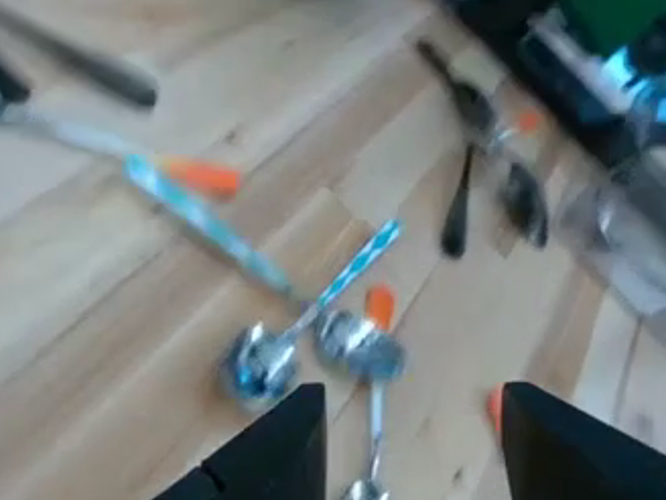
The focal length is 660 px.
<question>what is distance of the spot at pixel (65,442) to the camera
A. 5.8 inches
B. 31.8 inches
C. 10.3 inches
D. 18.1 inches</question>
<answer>C. 10.3 inches</answer>
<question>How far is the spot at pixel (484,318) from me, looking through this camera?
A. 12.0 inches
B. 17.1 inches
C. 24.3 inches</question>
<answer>B. 17.1 inches</answer>
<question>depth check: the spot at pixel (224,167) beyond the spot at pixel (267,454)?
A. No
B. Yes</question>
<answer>B. Yes</answer>
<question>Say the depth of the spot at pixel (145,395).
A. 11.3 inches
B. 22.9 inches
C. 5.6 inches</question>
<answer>A. 11.3 inches</answer>
